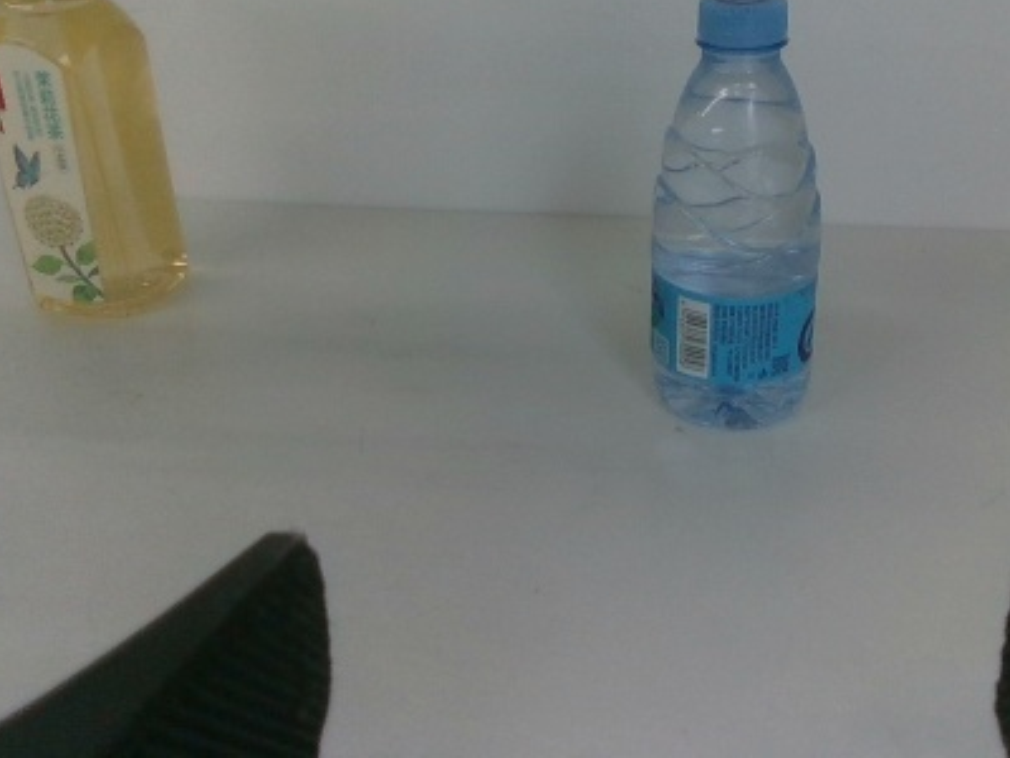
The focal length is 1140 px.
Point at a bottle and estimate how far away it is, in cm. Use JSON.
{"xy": [738, 188], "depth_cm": 40.7}
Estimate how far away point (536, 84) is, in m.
0.62
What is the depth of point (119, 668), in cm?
8.7
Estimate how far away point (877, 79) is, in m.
0.60
